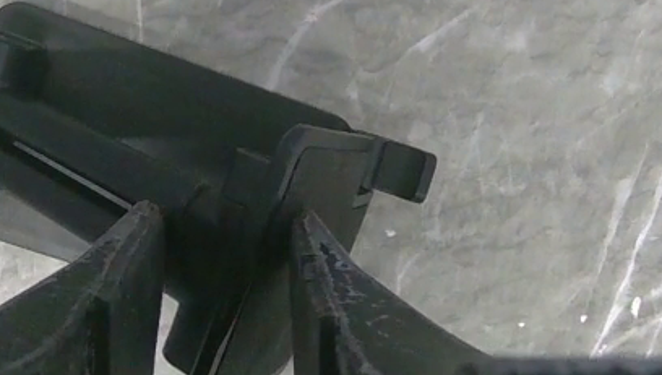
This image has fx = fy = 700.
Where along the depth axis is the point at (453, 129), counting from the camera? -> 23.6 centimetres
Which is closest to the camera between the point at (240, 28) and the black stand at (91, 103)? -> The black stand at (91, 103)
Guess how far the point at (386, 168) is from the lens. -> 20.7 centimetres
